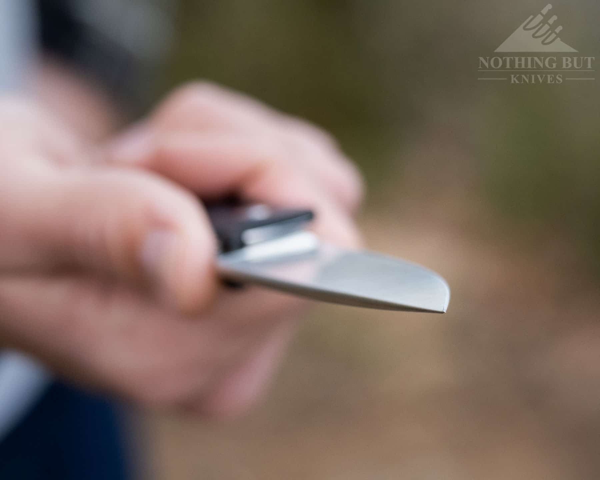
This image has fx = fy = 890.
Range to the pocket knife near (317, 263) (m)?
0.157 m

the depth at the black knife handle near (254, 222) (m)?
0.170 m

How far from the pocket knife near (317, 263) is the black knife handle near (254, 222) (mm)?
19 mm

